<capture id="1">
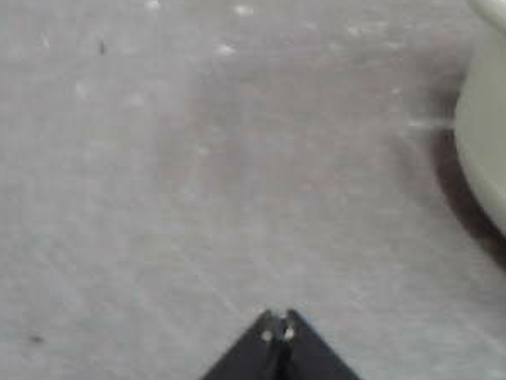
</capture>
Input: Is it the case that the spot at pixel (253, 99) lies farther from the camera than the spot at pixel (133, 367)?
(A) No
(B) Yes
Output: B
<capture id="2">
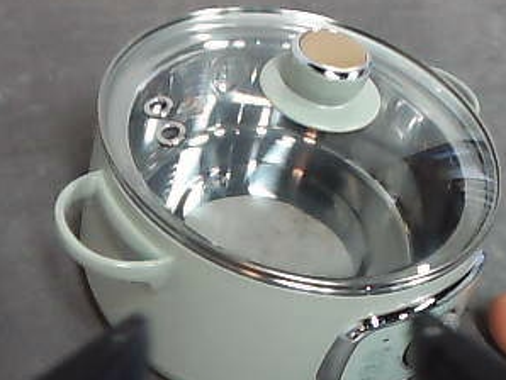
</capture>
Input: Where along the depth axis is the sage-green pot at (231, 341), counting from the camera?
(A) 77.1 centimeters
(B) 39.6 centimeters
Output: B
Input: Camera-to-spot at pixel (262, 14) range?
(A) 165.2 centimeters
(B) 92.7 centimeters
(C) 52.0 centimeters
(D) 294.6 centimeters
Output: C
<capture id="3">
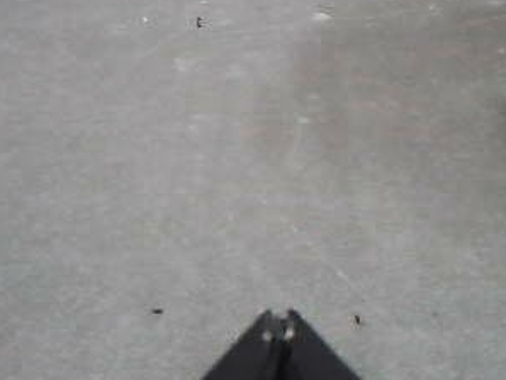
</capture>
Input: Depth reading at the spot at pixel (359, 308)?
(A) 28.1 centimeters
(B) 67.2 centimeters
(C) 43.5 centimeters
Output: A
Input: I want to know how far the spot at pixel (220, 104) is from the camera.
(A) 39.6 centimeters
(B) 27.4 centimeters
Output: A
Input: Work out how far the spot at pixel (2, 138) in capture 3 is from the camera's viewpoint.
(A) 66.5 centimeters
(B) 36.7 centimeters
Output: B
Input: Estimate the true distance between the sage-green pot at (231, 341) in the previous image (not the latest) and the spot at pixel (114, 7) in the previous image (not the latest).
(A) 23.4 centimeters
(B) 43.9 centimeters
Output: B
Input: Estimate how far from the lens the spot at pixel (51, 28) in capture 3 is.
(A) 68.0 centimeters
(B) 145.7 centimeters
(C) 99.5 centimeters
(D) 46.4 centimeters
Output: D
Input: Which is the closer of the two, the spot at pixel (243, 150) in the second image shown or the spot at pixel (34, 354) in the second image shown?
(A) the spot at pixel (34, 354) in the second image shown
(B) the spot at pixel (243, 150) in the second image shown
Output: A
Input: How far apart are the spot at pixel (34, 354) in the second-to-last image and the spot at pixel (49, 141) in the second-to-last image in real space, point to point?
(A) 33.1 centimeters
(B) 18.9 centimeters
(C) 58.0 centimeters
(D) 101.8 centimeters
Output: B
